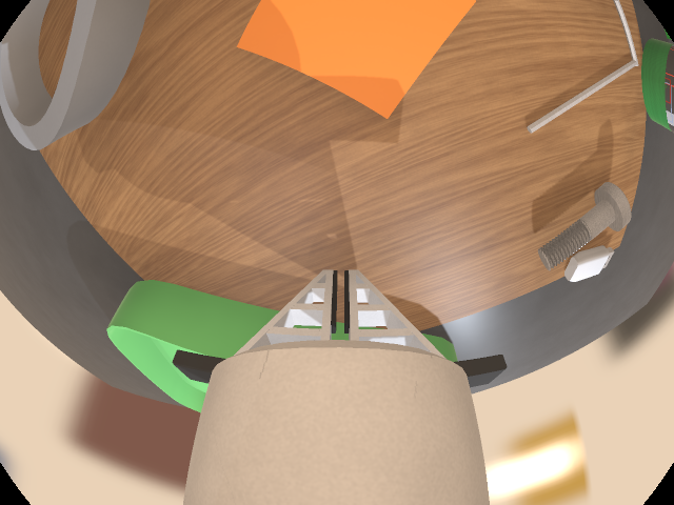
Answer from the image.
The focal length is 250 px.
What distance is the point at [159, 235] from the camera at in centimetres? Around 9.6cm.
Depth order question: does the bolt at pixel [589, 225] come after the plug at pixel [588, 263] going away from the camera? No.
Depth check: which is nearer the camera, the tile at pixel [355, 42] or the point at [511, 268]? The tile at pixel [355, 42].
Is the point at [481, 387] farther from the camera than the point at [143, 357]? Yes.
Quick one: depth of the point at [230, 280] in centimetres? Around 11.5cm.
